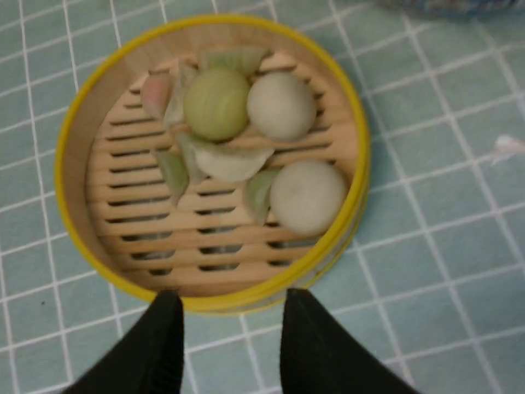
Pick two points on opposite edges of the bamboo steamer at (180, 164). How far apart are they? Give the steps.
True span ~ 21.9 cm
Edges: (55, 164), (369, 164)
Span in the image = 369 - 55 = 314 px
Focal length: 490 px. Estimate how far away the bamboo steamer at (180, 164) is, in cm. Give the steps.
Depth = focal length * true span / span in the image = 490 * 21.9 / 314 = 34.2 cm
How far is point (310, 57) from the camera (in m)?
0.35
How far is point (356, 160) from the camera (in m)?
0.34
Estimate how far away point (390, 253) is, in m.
0.34
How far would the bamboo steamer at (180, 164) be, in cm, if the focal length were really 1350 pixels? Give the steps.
Depth = focal length * true span / span in the image = 1350 * 21.9 / 314 = 94.2 cm
